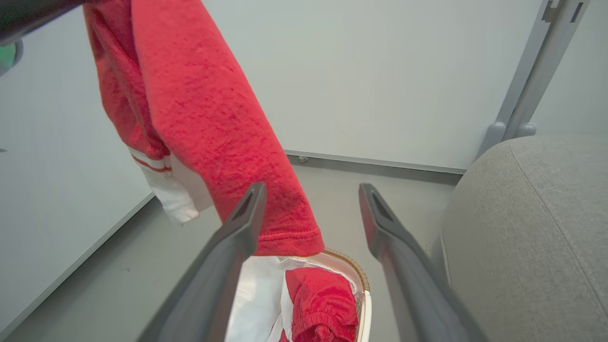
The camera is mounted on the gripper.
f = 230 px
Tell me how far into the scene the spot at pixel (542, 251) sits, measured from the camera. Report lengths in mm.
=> 227
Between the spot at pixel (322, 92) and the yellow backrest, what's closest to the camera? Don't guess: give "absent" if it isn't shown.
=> absent
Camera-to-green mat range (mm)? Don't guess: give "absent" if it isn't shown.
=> absent
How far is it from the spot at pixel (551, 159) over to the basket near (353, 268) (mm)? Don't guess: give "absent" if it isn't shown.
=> 317
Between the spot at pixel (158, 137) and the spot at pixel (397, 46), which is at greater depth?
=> spot at pixel (397, 46)
